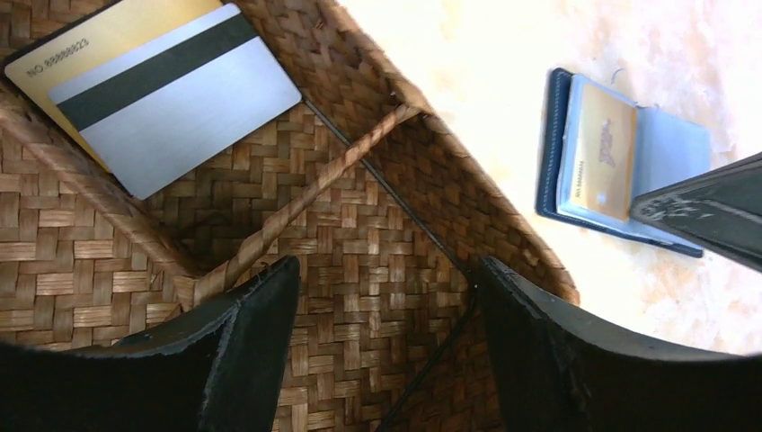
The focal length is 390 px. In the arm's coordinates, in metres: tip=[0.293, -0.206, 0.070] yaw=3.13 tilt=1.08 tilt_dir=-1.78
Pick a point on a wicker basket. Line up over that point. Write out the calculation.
Wicker basket: at (408, 211)
Going straight down, the gripper lands at: (351, 271)
Error right in the image ≈ 0.032 m
Error up in the image ≈ 0.033 m
Image right, in the arm's axes = (cos(yaw), sin(yaw)) = (cos(3.13), sin(3.13)) = (-1.000, 0.012)
Image up, in the arm's axes = (-sin(yaw), cos(yaw)) = (-0.012, -1.000)
Move = error right · image right + error up · image up = 0.032 · (-1.000, 0.012) + 0.033 · (-0.012, -1.000) = (-0.032, -0.033) m
Goal = tip + move = (0.293, -0.206) + (-0.032, -0.033) = (0.261, -0.239) m
Distance to move = √((-0.032)² + (-0.033)²) = 0.046 m
Already lined up (within 0.02 m)? 0.046 ≥ 0.02, so no
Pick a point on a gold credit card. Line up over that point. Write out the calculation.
Gold credit card: at (604, 153)
Going straight down, the gripper lands at: (351, 271)
Error right in the image ≈ 0.173 m
Error up in the image ≈ 0.082 m
Image right, in the arm's axes = (cos(yaw), sin(yaw)) = (cos(3.13), sin(3.13)) = (-1.000, 0.012)
Image up, in the arm's axes = (-sin(yaw), cos(yaw)) = (-0.012, -1.000)
Move = error right · image right + error up · image up = 0.173 · (-1.000, 0.012) + 0.082 · (-0.012, -1.000) = (-0.174, -0.080) m
Goal = tip + move = (0.293, -0.206) + (-0.174, -0.080) = (0.119, -0.286) m
Distance to move = √((-0.174)² + (-0.080)²) = 0.192 m
Already lined up (within 0.02 m)? 0.192 ≥ 0.02, so no
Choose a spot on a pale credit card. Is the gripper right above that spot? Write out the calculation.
Pale credit card: at (163, 107)
Going straight down, the gripper lands at: (351, 271)
Error right in the image ≈ -0.090 m
Error up in the image ≈ 0.069 m
Image right, in the arm's axes = (cos(yaw), sin(yaw)) = (cos(3.13), sin(3.13)) = (-1.000, 0.012)
Image up, in the arm's axes = (-sin(yaw), cos(yaw)) = (-0.012, -1.000)
Move = error right · image right + error up · image up = -0.090 · (-1.000, 0.012) + 0.069 · (-0.012, -1.000) = (0.089, -0.070) m
Goal = tip + move = (0.293, -0.206) + (0.089, -0.070) = (0.382, -0.276) m
Distance to move = √(0.089² + (-0.070)²) = 0.113 m
Lined up (within 0.02 m)? 0.113 ≥ 0.02, so no
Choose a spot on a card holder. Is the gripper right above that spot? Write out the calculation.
Card holder: at (559, 85)
Going straight down, the gripper lands at: (351, 271)
Error right in the image ≈ 0.139 m
Error up in the image ≈ 0.125 m
Image right, in the arm's axes = (cos(yaw), sin(yaw)) = (cos(3.13), sin(3.13)) = (-1.000, 0.012)
Image up, in the arm's axes = (-sin(yaw), cos(yaw)) = (-0.012, -1.000)
Move = error right · image right + error up · image up = 0.139 · (-1.000, 0.012) + 0.125 · (-0.012, -1.000) = (-0.141, -0.123) m
Goal = tip + move = (0.293, -0.206) + (-0.141, -0.123) = (0.152, -0.329) m
Distance to move = √((-0.141)² + (-0.123)²) = 0.187 m
Lined up (within 0.02 m)? 0.187 ≥ 0.02, so no
